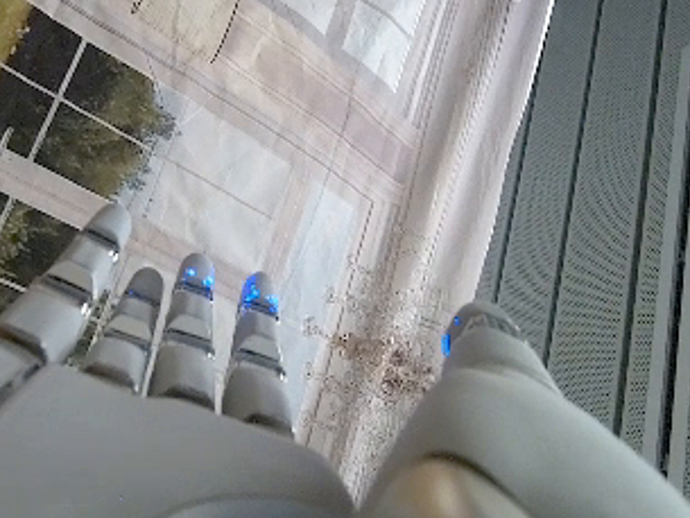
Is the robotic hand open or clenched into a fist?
Open
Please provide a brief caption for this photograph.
Robotic hand before a printed sheet
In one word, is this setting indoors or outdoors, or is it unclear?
Unclear
please estimate depth for the spot at (575,329)
1.52 meters
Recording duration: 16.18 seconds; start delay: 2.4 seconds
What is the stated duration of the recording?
16.18 seconds
